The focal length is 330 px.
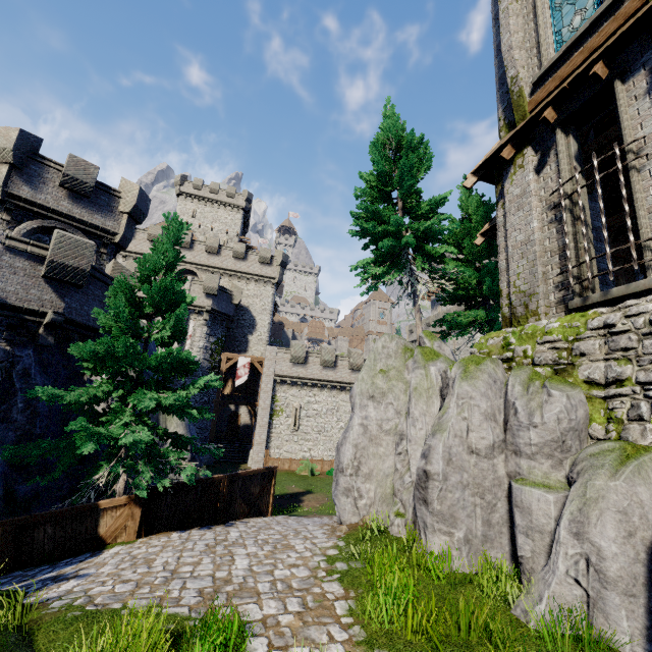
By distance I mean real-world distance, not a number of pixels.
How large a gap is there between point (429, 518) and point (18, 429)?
529 inches

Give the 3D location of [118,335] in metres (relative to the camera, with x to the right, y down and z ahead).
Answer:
(-6.52, 0.30, 10.26)

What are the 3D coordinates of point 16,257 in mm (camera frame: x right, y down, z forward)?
(-11589, -2577, 12219)

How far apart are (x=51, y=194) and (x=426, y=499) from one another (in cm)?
2138

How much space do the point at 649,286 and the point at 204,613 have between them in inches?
353

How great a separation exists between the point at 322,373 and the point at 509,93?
2515 centimetres

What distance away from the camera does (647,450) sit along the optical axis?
503 centimetres

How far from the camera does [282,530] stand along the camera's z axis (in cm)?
917

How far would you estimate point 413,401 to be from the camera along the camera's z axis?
930cm

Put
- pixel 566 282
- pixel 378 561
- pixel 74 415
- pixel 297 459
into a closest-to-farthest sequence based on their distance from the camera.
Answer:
pixel 378 561 → pixel 566 282 → pixel 74 415 → pixel 297 459

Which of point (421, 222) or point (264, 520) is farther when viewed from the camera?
point (421, 222)

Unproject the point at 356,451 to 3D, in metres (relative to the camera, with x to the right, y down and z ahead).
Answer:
(0.88, 3.70, 9.59)

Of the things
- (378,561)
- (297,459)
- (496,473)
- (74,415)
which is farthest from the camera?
(297,459)

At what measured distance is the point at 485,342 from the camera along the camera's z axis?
908cm

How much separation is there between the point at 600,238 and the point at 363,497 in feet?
36.0

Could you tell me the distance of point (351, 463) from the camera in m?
9.38

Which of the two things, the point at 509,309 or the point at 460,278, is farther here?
the point at 460,278

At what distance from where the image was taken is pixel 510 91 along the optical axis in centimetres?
1027

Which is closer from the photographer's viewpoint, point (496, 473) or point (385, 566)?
point (385, 566)

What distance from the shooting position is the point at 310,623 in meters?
4.25

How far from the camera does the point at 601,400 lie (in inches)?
243

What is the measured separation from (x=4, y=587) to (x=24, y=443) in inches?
264

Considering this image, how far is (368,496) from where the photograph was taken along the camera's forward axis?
889 centimetres
